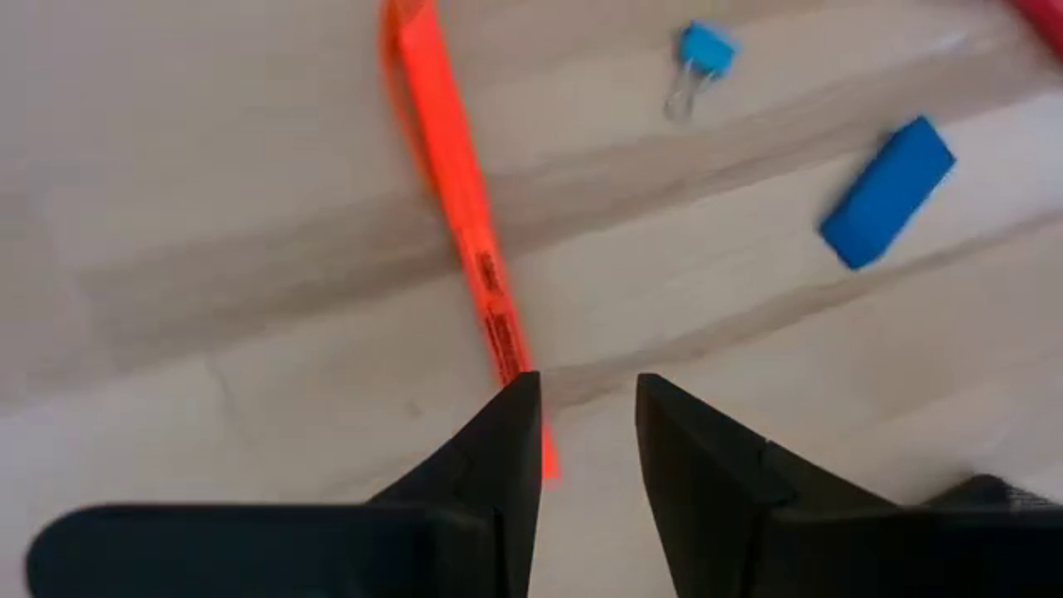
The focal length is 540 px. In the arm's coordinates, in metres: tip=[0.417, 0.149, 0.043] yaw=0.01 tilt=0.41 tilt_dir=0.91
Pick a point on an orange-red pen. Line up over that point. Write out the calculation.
Orange-red pen: at (457, 198)
Going straight down, the gripper lands at: (530, 359)
Gap right in the image ≈ -0.022 m
Gap up in the image ≈ 0.043 m
Image right, in the arm's axes = (cos(yaw), sin(yaw)) = (cos(0.01), sin(0.01)) = (1.000, 0.010)
Image up, in the arm's axes = (-sin(yaw), cos(yaw)) = (-0.010, 1.000)
Move = gap right × image right + gap up × image up = -0.022 × (1.000, 0.010) + 0.043 × (-0.010, 1.000) = (-0.022, 0.043) m
Target = tip + move = (0.417, 0.149) + (-0.022, 0.043) = (0.395, 0.192) m
Distance to move = √((-0.022)² + 0.043²) = 0.048 m
Lined up before the move (within 0.02 m)? 0.048 ≥ 0.02, so no
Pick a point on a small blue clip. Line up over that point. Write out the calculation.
Small blue clip: at (703, 50)
Going straight down, the gripper lands at: (530, 359)
Gap right in the image ≈ 0.047 m
Gap up in the image ≈ 0.088 m
Image right, in the arm's axes = (cos(yaw), sin(yaw)) = (cos(0.01), sin(0.01)) = (1.000, 0.010)
Image up, in the arm's axes = (-sin(yaw), cos(yaw)) = (-0.010, 1.000)
Move = gap right × image right + gap up × image up = 0.047 × (1.000, 0.010) + 0.088 × (-0.010, 1.000) = (0.046, 0.088) m
Target = tip + move = (0.417, 0.149) + (0.046, 0.088) = (0.463, 0.237) m
Distance to move = √(0.046² + 0.088²) = 0.099 m
Lined up before the move (within 0.02 m)? 0.099 ≥ 0.02, so no
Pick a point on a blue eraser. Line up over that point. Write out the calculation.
Blue eraser: at (889, 166)
Going straight down, the gripper lands at: (530, 359)
Gap right in the image ≈ 0.114 m
Gap up in the image ≈ 0.059 m
Image right, in the arm's axes = (cos(yaw), sin(yaw)) = (cos(0.01), sin(0.01)) = (1.000, 0.010)
Image up, in the arm's axes = (-sin(yaw), cos(yaw)) = (-0.010, 1.000)
Move = gap right × image right + gap up × image up = 0.114 × (1.000, 0.010) + 0.059 × (-0.010, 1.000) = (0.113, 0.060) m
Target = tip + move = (0.417, 0.149) + (0.113, 0.060) = (0.530, 0.209) m
Distance to move = √(0.113² + 0.060²) = 0.128 m
Lined up before the move (within 0.02 m)? 0.128 ≥ 0.02, so no
